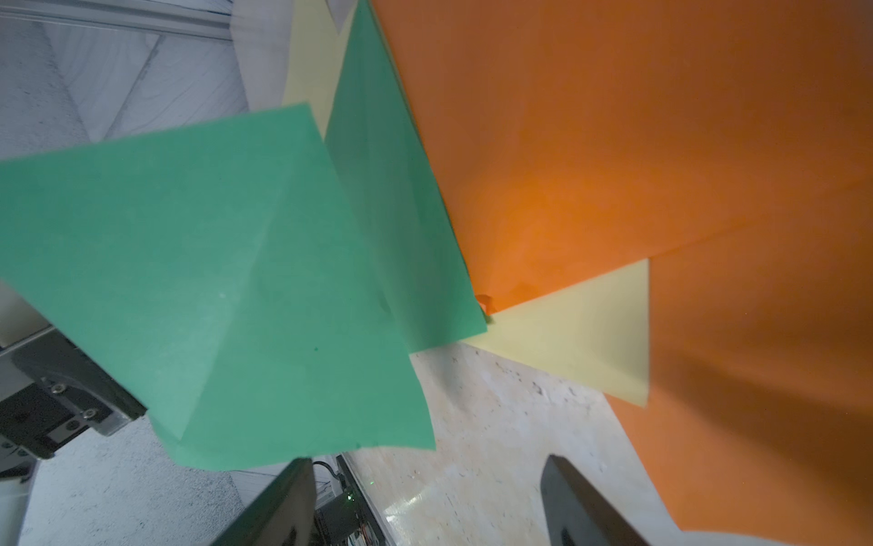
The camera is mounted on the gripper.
**how far the orange paper at (619, 126) from gripper fingers
[mm] Number only.**
107

**Which way and how far, on each of its three axes, should the hand travel to reach the pale yellow paper at (577, 332)? [mm] Number only. Use signs: + is right and down and forward.**
(+54, -23, +32)

**If the gripper moves 26 millimeters in the direction it points, is it still short of the green paper at (186, 249), or not? Write 1 for yes and 0 for no.**
1

